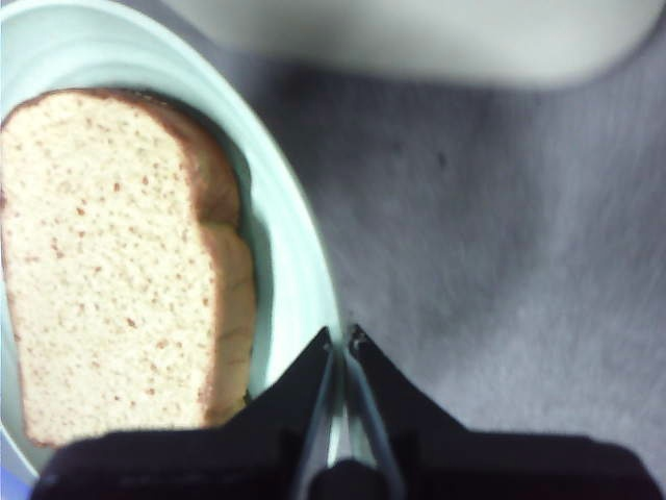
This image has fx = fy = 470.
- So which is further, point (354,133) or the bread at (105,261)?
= point (354,133)
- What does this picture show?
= It shows a close view of sliced bread in a pale green dish on a grey surface, with a dark gripper at the dish's rim.
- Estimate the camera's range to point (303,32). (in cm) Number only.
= 23.7
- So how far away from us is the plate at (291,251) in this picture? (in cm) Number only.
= 15.9
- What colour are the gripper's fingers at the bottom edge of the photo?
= The gripper's fingers are black.
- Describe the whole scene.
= Sliced bread sits in a pale green dish on the left, with the dark fingers of a gripper at the dish's rim. The surface around it is grey, and part of an off-white object with a rounded edge shows along the top.
